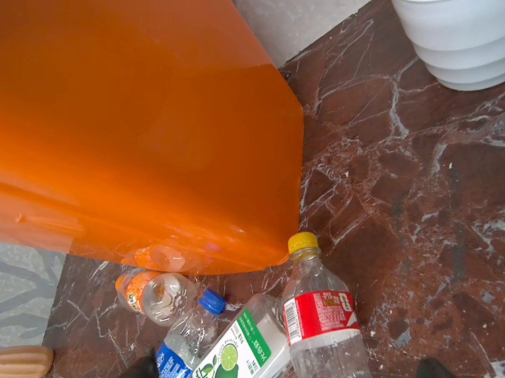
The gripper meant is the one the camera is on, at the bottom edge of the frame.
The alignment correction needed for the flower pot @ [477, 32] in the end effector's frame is 14 cm to the right and 10 cm up.
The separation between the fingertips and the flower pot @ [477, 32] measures 25 cm.
